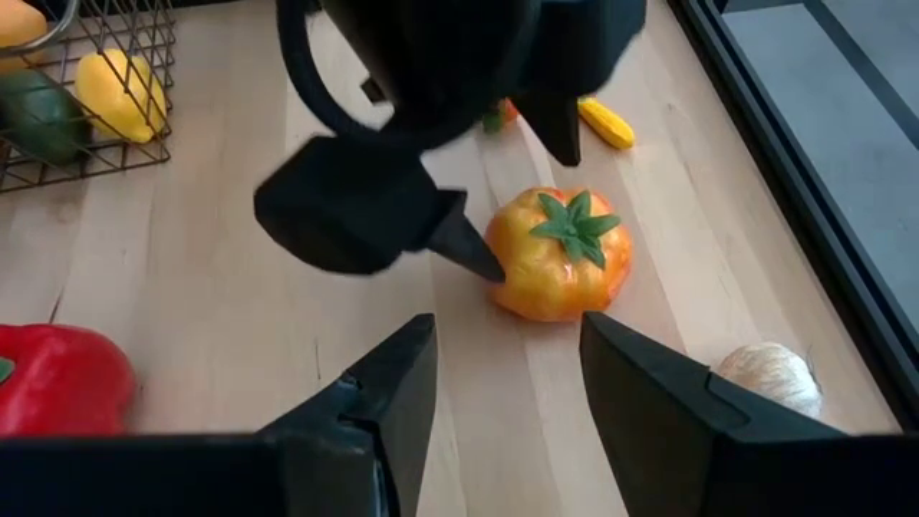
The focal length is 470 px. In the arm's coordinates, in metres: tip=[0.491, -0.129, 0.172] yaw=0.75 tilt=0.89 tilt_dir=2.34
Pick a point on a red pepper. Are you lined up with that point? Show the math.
Red pepper: pixel (59, 376)
Spot straight below the gripper: (479, 447)
Offset right in the image ~ -0.187 m
Offset up in the image ~ 0.017 m
Image right, in the arm's axes = (cos(yaw), sin(yaw)) = (cos(0.75), sin(0.75)) = (0.732, 0.682)
Image up, in the arm's axes = (-sin(yaw), cos(yaw)) = (-0.682, 0.732)
Move = offset right * image right + offset up * image up = -0.187 * (0.732, 0.682) + 0.017 * (-0.682, 0.732) = (-0.148, -0.115) m
Target = tip + move = (0.491, -0.129) + (-0.148, -0.115) = (0.343, -0.244) m
Distance to move = sqrt((-0.148)**2 + (-0.115)**2) = 0.187 m
Lined up (within 0.02 m)? 0.187 >= 0.02, so no
